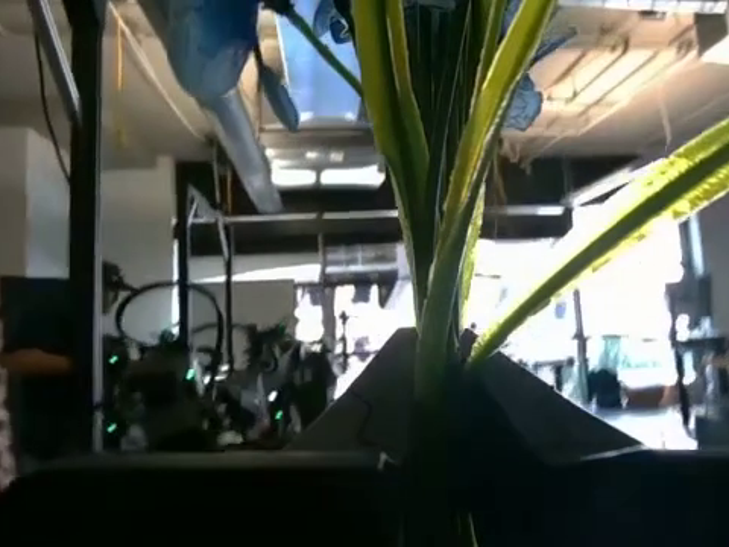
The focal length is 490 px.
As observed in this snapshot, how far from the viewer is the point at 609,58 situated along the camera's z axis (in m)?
3.40

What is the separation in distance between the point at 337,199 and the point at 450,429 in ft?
15.35

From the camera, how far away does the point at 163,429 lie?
43.6 centimetres

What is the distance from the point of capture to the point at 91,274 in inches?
30.55

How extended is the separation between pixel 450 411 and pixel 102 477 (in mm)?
69

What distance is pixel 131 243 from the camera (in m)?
4.47

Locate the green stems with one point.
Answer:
(429,228)

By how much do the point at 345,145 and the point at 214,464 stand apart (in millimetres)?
3929

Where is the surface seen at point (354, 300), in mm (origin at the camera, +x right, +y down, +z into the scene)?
(-83, 240, 4498)

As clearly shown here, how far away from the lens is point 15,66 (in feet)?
10.56

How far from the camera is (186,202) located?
2.00 metres

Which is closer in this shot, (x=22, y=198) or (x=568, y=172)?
(x=22, y=198)

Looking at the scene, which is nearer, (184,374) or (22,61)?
(184,374)

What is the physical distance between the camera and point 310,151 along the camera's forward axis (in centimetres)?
385.4

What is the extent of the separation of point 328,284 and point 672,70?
3.27 m

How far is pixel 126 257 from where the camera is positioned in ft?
14.53

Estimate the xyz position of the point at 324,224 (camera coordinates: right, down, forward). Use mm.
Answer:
(-372, -467, 4677)

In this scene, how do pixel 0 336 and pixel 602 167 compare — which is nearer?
pixel 0 336
